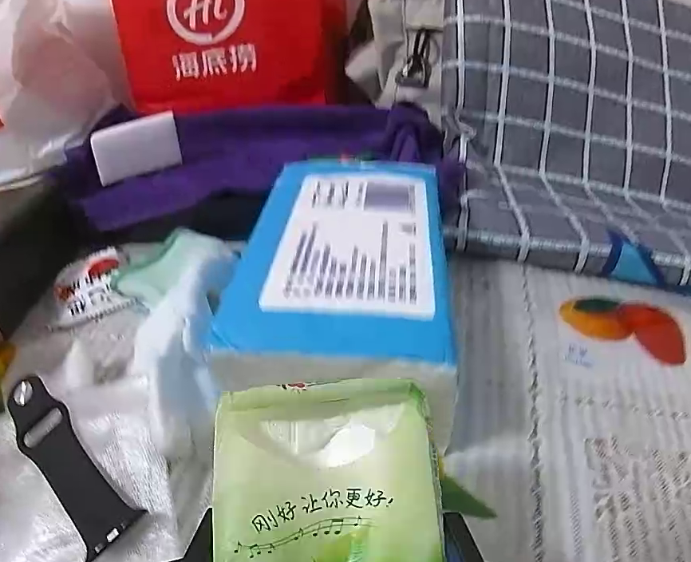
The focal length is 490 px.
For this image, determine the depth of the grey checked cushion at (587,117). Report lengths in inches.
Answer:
15 inches.
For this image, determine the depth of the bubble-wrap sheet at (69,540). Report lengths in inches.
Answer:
6 inches.
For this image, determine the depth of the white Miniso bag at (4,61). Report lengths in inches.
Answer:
16 inches.
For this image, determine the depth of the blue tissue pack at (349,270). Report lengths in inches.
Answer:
8 inches.
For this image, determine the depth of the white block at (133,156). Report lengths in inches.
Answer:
17 inches.
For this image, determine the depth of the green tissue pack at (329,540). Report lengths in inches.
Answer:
4 inches.
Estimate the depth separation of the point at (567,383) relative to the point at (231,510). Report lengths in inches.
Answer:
5 inches.
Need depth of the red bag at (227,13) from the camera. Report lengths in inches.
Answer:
17 inches.
